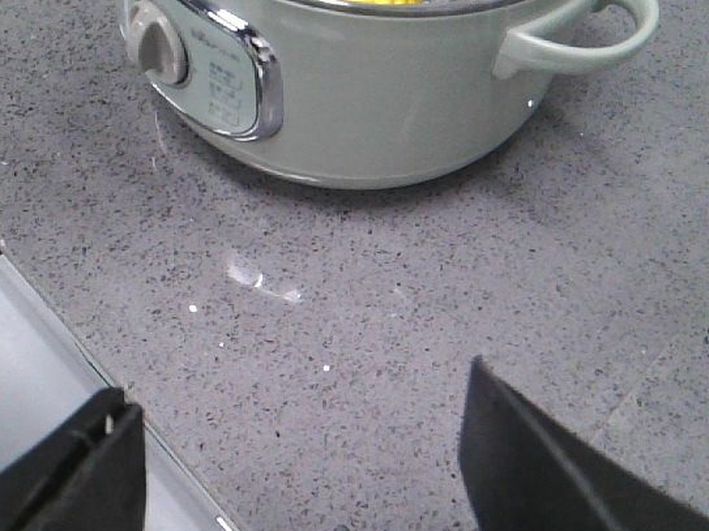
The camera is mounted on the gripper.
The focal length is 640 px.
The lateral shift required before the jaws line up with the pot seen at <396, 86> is four centimetres right.
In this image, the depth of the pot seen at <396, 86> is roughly twenty-seven centimetres.
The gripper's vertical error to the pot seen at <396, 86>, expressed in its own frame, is four centimetres up.
